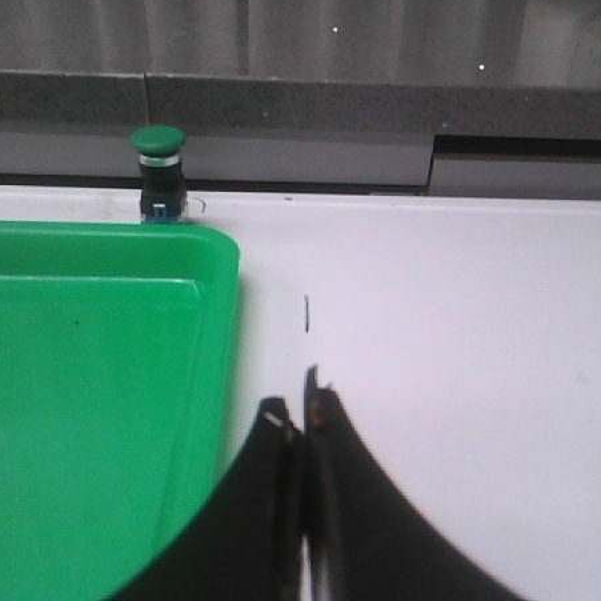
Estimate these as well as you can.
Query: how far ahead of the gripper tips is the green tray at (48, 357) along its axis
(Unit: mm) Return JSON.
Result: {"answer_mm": 218}
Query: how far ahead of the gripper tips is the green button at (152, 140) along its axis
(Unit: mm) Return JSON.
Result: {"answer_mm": 342}
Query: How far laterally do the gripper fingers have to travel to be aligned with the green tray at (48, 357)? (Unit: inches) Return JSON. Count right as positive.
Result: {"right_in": -5.3}
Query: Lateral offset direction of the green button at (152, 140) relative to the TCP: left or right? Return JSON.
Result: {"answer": "left"}
